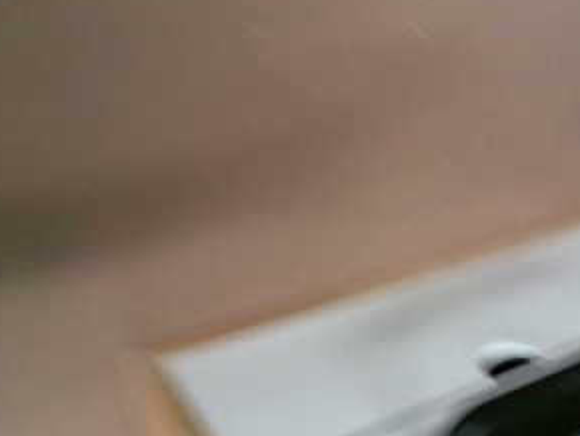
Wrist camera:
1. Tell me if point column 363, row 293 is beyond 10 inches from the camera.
yep
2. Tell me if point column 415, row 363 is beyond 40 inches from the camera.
nope
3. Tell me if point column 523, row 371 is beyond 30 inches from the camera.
nope
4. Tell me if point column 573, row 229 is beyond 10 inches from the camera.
yep
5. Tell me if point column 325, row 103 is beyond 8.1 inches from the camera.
yep
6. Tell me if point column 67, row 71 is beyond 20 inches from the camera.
nope
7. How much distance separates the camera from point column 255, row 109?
The depth of point column 255, row 109 is 15.3 inches.
